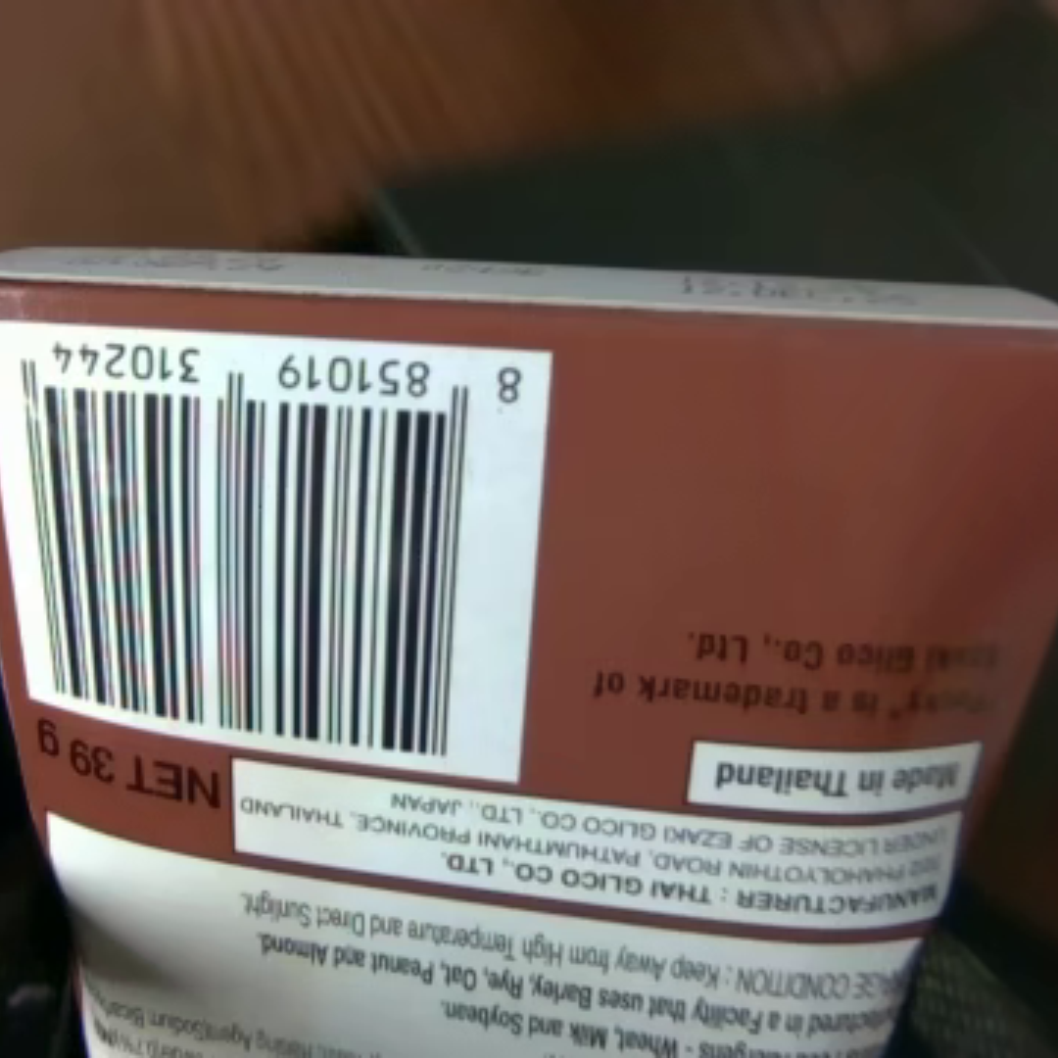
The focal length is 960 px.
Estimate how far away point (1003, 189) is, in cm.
30.3
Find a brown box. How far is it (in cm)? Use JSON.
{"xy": [533, 571], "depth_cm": 6.0}
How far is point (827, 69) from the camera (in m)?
0.32
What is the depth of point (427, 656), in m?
0.06
